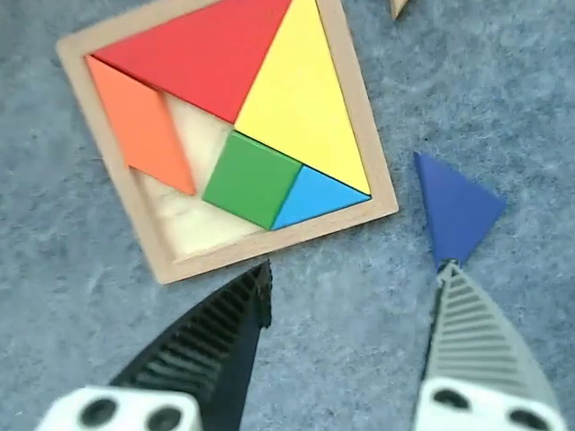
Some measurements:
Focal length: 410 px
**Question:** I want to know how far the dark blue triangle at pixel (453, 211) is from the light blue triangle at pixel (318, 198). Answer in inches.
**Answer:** ~2.4 inches

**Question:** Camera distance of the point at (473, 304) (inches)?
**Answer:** ~3.9 inches

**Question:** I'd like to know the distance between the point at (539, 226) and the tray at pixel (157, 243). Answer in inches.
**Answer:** ~7.2 inches

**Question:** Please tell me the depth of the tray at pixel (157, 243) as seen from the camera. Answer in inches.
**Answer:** ~7.7 inches

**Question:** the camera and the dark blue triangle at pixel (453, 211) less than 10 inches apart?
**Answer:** yes

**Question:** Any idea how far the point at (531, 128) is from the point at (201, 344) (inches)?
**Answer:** ~6.7 inches

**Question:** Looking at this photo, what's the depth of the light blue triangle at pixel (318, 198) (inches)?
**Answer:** ~7.3 inches

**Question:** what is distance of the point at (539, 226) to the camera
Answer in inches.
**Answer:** ~7.6 inches

